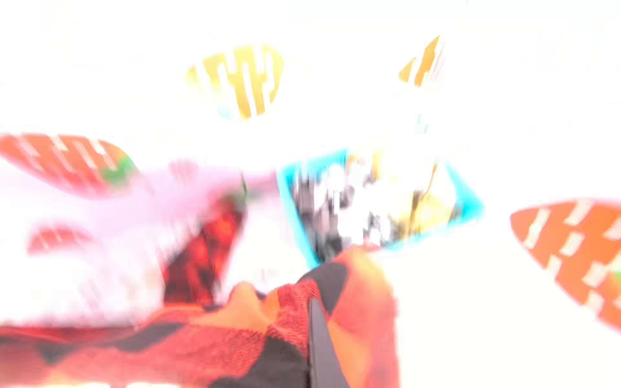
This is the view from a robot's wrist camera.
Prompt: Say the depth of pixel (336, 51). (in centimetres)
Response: 36.4 centimetres.

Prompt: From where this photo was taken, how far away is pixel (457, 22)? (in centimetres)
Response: 36.9 centimetres.

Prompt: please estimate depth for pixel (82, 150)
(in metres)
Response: 0.376 metres.

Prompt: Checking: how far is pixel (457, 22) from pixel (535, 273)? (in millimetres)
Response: 418 millimetres.

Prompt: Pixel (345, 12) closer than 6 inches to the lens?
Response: No.

